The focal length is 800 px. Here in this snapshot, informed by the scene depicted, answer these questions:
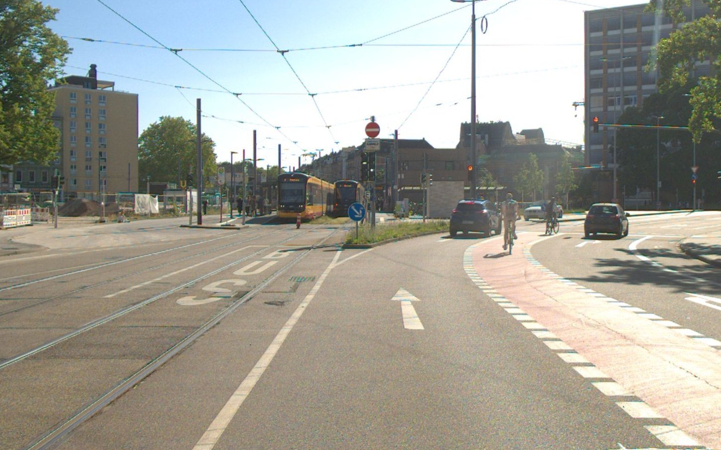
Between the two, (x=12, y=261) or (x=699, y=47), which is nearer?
(x=12, y=261)

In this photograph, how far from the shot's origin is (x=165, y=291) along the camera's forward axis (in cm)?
1403

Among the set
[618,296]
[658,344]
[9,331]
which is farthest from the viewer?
[618,296]

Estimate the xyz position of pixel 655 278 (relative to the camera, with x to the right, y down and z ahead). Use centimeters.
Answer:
(642, 112, 1708)

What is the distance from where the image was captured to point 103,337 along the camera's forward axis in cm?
916

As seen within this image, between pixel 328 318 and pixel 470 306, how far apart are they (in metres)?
2.31

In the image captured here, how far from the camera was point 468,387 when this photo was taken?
6731 mm

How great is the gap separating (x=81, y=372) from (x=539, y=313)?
624 centimetres

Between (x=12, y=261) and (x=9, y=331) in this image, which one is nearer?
(x=9, y=331)

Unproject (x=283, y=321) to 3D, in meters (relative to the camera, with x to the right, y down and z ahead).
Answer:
(-0.98, 1.19, 10.43)

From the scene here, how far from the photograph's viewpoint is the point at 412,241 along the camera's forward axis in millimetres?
30236

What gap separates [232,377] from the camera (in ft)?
23.3

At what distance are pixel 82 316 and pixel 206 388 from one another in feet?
15.9

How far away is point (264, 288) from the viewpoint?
14530mm

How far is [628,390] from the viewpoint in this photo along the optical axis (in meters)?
6.68

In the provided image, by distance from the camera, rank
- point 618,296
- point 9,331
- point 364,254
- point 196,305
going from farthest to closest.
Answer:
1. point 364,254
2. point 618,296
3. point 196,305
4. point 9,331

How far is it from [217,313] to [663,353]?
5.93m

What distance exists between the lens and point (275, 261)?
67.2 ft

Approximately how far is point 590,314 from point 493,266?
350 inches

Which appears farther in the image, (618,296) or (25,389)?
(618,296)

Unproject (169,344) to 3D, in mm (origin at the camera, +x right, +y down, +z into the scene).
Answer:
(-2063, 1240, 8912)

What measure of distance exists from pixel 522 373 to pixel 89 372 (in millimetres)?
3946

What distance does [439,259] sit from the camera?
22142 mm
